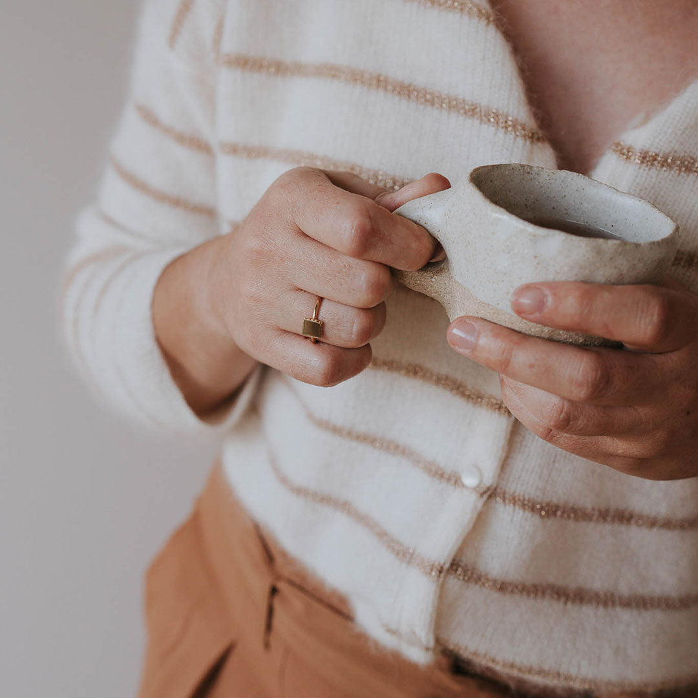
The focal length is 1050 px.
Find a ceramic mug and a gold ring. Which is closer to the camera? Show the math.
Ceramic mug: at (535, 241), depth ≈ 40.2 cm
Gold ring: at (313, 324), depth ≈ 47.3 cm
Compare the depths: 40.2 < 47.3
Closer to the camera: ceramic mug
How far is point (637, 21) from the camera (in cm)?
52.5
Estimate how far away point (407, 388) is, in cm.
57.2
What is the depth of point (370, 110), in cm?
54.4
